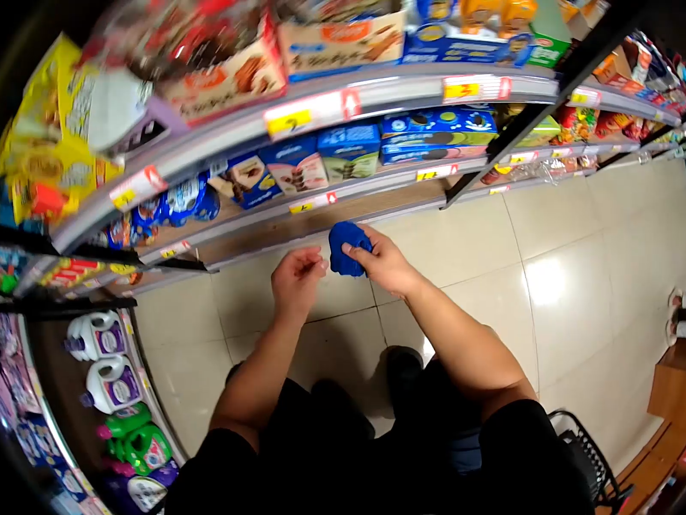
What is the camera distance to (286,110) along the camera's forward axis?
22.3 centimetres

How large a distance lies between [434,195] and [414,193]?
0.260 feet

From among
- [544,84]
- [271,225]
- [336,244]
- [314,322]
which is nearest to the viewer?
[544,84]

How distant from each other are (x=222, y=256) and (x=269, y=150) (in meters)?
0.607

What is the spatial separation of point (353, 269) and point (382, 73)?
0.320 meters

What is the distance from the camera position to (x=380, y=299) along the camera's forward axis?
88.8 cm

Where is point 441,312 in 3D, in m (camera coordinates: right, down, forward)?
(0.150, 0.085, 0.377)

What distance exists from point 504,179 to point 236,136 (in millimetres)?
861

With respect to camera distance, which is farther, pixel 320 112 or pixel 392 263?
pixel 392 263

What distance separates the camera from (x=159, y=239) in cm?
50.3

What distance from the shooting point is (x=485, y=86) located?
220 millimetres

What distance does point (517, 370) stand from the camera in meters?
0.316

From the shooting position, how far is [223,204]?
498mm

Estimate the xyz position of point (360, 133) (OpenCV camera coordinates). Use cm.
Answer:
(2.3, -17.1, 33.5)

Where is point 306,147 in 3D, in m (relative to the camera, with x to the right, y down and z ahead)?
(-0.054, -0.157, 0.352)

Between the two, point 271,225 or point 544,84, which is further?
point 271,225

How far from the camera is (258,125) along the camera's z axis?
230 mm

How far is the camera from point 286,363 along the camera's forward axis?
0.444 meters

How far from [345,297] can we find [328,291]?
62mm

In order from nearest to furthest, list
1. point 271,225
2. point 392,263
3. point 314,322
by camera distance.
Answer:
point 392,263
point 271,225
point 314,322

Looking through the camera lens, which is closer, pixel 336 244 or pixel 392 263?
pixel 392 263

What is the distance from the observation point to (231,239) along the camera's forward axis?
828mm

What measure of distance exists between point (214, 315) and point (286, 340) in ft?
2.128
